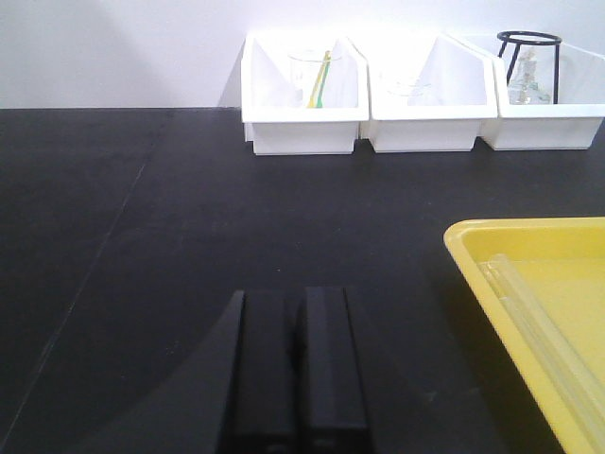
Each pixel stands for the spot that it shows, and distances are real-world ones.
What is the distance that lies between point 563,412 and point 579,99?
0.54m

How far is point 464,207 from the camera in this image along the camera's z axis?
19.51 inches

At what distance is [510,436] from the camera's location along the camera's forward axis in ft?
0.88

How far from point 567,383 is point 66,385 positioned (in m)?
0.32

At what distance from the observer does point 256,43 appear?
72.2cm

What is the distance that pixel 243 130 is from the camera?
698 mm

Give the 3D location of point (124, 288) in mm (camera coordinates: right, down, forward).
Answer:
(-135, 66, 380)

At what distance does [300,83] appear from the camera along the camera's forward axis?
724mm

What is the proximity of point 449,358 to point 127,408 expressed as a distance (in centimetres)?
20.9

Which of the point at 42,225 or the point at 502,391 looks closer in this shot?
the point at 502,391

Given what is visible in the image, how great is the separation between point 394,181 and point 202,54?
15.51 inches

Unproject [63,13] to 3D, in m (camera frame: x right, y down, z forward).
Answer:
(-0.343, -0.292, 0.712)

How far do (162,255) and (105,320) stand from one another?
8.5cm

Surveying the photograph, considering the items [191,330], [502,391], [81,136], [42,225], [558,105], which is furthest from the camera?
[81,136]

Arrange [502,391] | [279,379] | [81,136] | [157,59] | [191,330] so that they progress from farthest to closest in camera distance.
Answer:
[157,59]
[81,136]
[191,330]
[502,391]
[279,379]

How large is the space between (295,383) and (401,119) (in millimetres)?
529

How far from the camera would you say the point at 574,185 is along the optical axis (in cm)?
54.1

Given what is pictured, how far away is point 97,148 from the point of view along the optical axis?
2.086ft

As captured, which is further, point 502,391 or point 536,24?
point 536,24

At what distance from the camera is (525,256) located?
408 mm

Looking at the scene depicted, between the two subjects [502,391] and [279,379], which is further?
[502,391]

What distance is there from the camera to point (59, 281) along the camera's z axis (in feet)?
1.27

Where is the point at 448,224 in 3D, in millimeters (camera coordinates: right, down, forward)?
(156, 17, 466)
